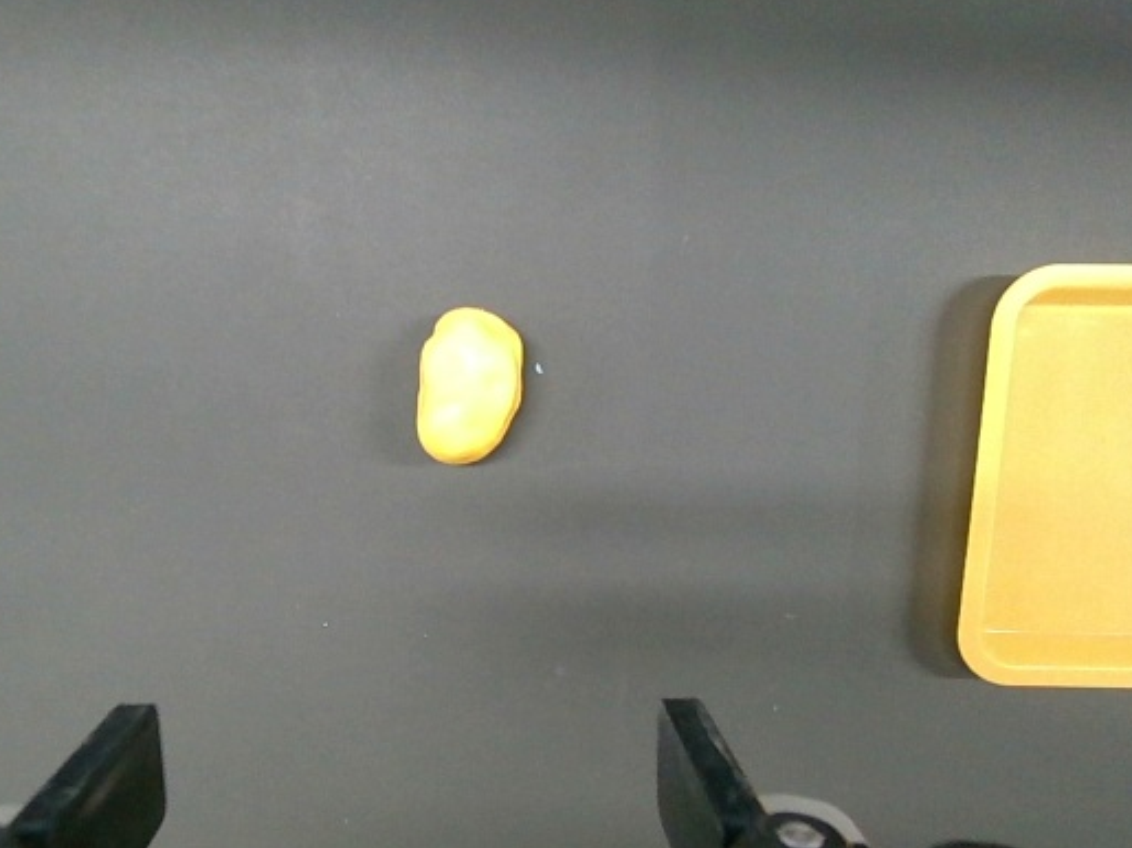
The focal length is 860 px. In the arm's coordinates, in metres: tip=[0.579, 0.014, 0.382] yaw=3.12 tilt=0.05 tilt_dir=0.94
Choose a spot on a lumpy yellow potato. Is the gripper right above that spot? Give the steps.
Lumpy yellow potato: at (471, 359)
Going straight down, the gripper lands at: (467, 463)
Gap right in the picture ~ 0.004 m
Gap up in the picture ~ 0.062 m
Picture right, in the arm's axes = (cos(yaw), sin(yaw)) = (cos(3.12), sin(3.12)) = (-1.000, 0.022)
Picture up, in the arm's axes = (-sin(yaw), cos(yaw)) = (-0.022, -1.000)
Move = gap right * picture right + gap up * picture up = 0.004 * (-1.000, 0.022) + 0.062 * (-0.022, -1.000) = (-0.005, -0.062) m
New position = tip + move = (0.579, 0.014) + (-0.005, -0.062) = (0.574, -0.048) m
Length of the move = sqrt((-0.005)**2 + (-0.062)**2) = 0.062 m
Lined up (within 0.02 m)? 0.062 >= 0.02, so no
